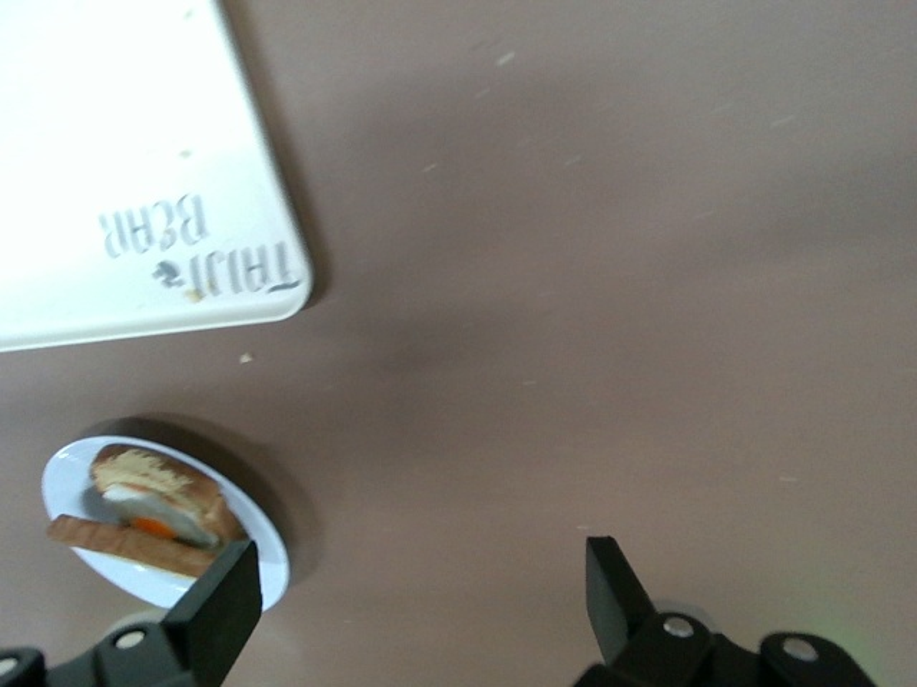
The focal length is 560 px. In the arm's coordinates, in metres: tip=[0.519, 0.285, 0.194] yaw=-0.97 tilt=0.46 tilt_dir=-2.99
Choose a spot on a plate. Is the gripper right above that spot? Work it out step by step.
Plate: at (68, 490)
Spot straight below the gripper: (508, 284)
Error right in the picture ~ -0.363 m
Error up in the picture ~ -0.202 m
Picture right, in the arm's axes = (cos(yaw), sin(yaw)) = (cos(-0.97), sin(-0.97)) = (0.565, -0.825)
Picture up, in the arm's axes = (-sin(yaw), cos(yaw)) = (0.825, 0.565)
Move = error right * picture right + error up * picture up = -0.363 * (0.565, -0.825) + (-0.202) * (0.825, 0.565) = (-0.372, 0.185) m
Target = tip + move = (0.519, 0.285) + (-0.372, 0.185) = (0.147, 0.470) m
Length of the move = sqrt((-0.372)**2 + 0.185**2) = 0.415 m
Lined up (within 0.02 m)? 0.415 >= 0.02, so no
